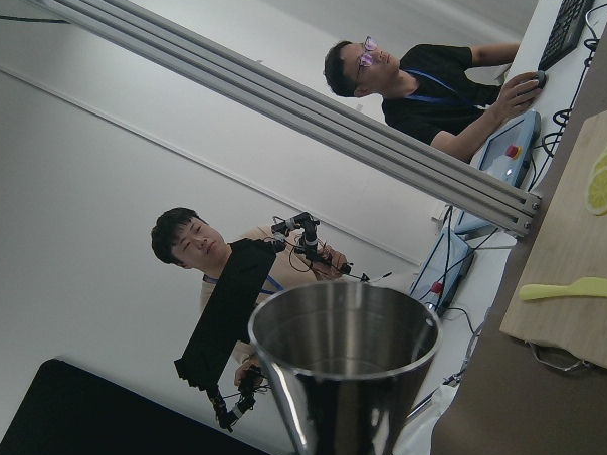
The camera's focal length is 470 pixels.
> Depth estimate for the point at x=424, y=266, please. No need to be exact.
About 1.32 m from the camera.
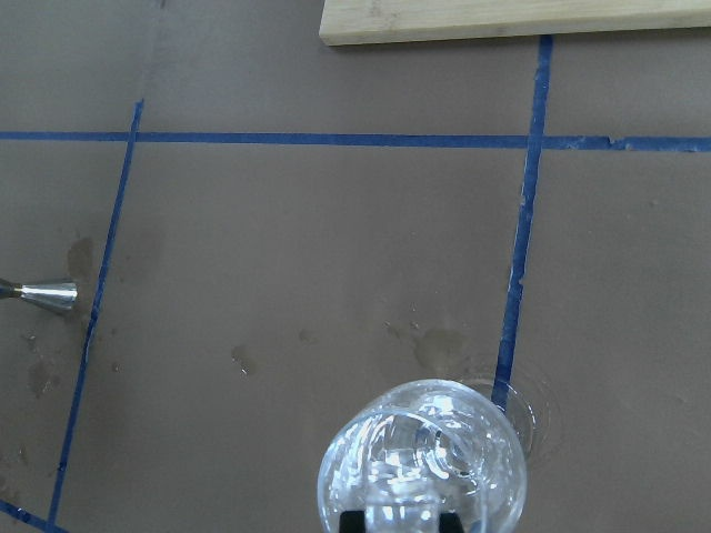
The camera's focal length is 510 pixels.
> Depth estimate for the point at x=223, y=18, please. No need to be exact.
About 0.51 m from the camera.
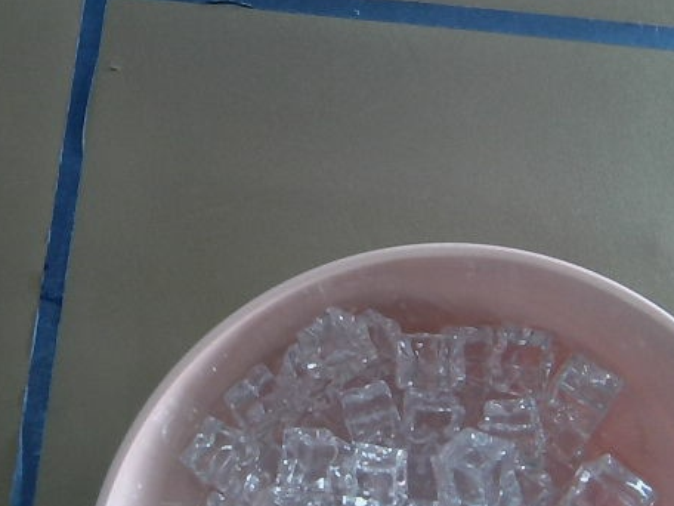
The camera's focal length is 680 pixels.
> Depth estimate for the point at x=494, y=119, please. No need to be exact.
About 0.30 m from the camera.
